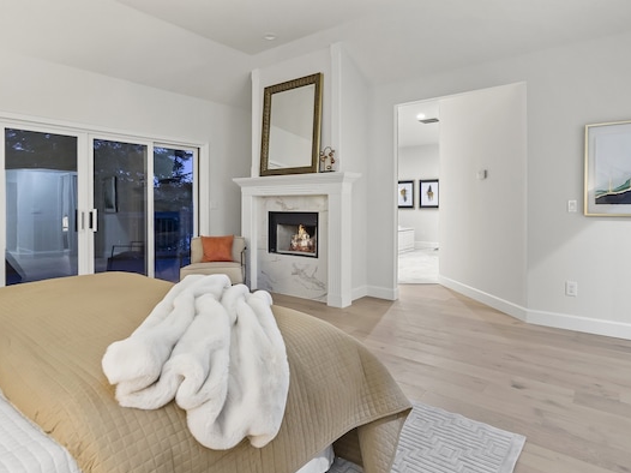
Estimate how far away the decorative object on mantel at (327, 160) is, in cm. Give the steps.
Edges: (327, 146), (327, 172)
Physical size ≈ 29.0 cm
Size in pixels = 172 − 146 = 26 px
Focal length ≈ 410 px
Depth = focal length × physical size / size in pixels = 410 × 29.0 / 26 = 457.3 cm
